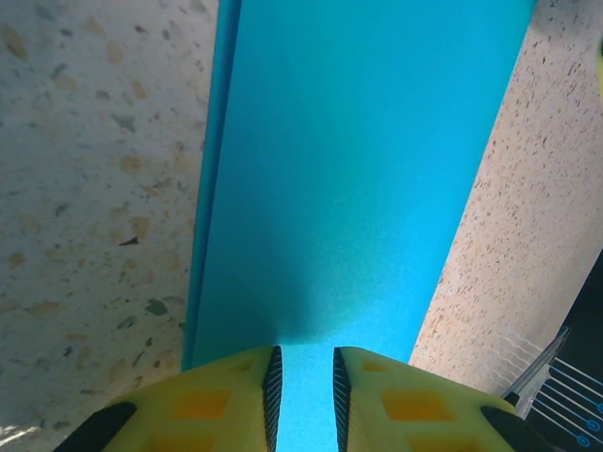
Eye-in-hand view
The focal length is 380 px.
Question: Estimate the camera's range to the paper near column 360, row 168. Report lengths in inches. Just the number.
Answer: 3.8

Question: Give me the range from the camera to point column 81, row 127. Report lengths in inches. Just the number.
Answer: 2.1

Question: What distance separates point column 559, row 187 from the camera, in inches? Just the number.
Answer: 9.2

Question: Which one is more distant from the lens: point column 317, row 365 or point column 20, row 428?
Answer: point column 317, row 365

